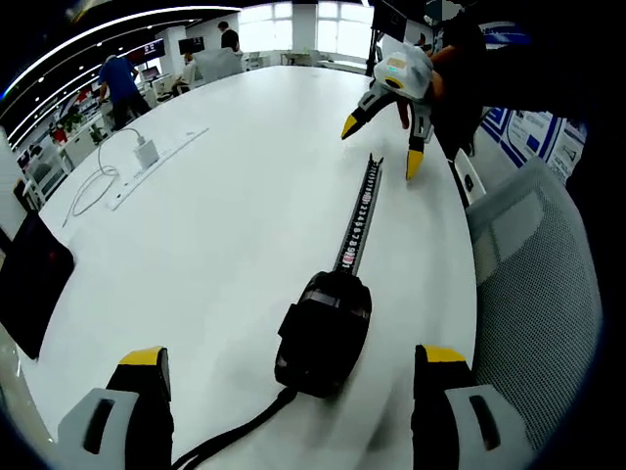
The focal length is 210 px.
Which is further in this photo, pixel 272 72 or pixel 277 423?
pixel 272 72

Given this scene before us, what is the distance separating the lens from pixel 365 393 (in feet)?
0.471

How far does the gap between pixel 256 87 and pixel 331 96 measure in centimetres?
32.6

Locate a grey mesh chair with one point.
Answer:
(548, 274)

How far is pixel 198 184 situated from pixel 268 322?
236mm

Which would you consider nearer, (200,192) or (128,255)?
(128,255)

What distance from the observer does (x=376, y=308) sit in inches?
7.45

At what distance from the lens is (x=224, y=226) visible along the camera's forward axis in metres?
0.239

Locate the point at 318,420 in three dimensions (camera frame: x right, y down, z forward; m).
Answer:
(0.015, 0.144, 0.129)

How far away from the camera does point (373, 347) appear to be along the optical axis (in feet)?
0.551

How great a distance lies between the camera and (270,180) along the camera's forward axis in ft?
0.950

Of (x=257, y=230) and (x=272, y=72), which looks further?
(x=272, y=72)

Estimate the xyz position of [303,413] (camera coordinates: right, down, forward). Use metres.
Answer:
(0.003, 0.138, 0.133)

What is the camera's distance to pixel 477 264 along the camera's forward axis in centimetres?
24.1

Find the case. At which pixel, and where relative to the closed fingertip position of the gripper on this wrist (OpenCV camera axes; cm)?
[326, 333], offset (0.9, -1.6, -1.8)

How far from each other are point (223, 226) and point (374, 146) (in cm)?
33.4

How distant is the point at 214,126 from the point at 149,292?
1.370 ft

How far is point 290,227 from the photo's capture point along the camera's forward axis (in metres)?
0.241

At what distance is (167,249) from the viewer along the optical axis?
217mm
